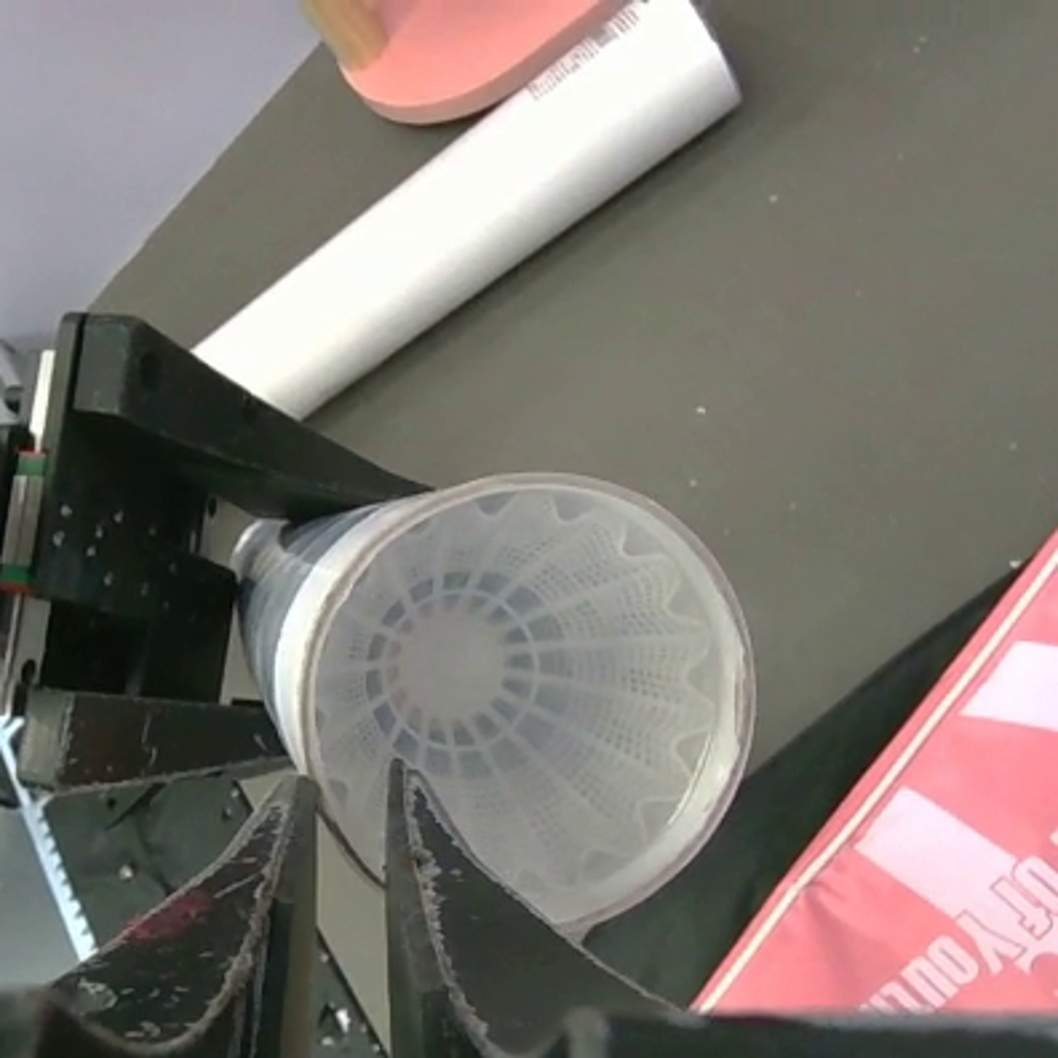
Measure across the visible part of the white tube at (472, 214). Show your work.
Physical size ≈ 6.2 cm
Edge pixels: (433, 162), (512, 266)
Size in the image = √((512 - 433)² + (266 - 162)²) = 131 px
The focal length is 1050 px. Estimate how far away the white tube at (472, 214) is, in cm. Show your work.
Distance from the camera = focal length · physical size / size in the image = 1050 · 6.2 / 131 = 49.7 cm
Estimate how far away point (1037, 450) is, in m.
0.384
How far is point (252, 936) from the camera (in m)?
0.088
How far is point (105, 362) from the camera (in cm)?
21.7
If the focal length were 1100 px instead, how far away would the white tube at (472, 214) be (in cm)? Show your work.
Distance from the camera = focal length · physical size / size in the image = 1100 · 6.2 / 131 = 52.1 cm
